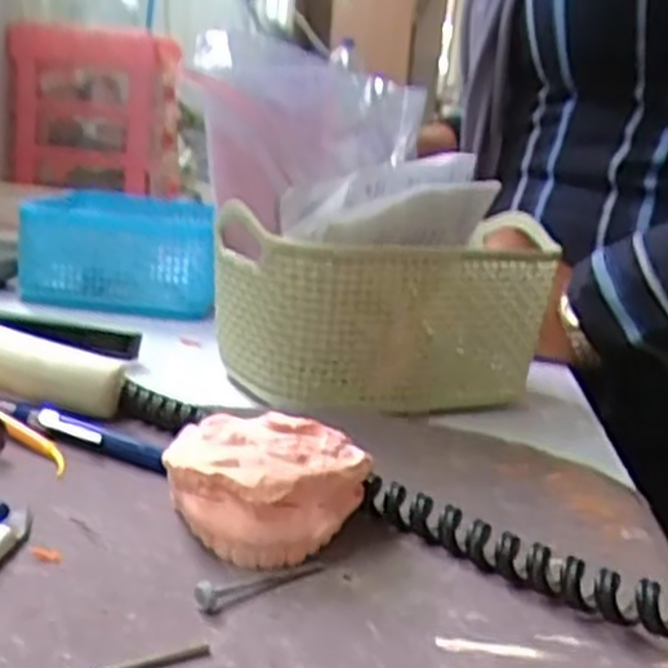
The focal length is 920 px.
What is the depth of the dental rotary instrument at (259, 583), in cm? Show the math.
Opposite edges: (194, 589), (326, 567)
True size ≈ 4.0 cm
Size in the image = √((326 - 194)² + (589 - 567)²) = 134 px
Depth = focal length · true size / size in the image = 920 · 4.0 / 134 = 27.5 cm
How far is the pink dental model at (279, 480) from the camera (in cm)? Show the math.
Opposite edges: (161, 463), (372, 463)
True size ≈ 6.9 cm
Size in the image = 372 - 161 = 211 px
Depth = focal length · true size / size in the image = 920 · 6.9 / 211 = 30.1 cm
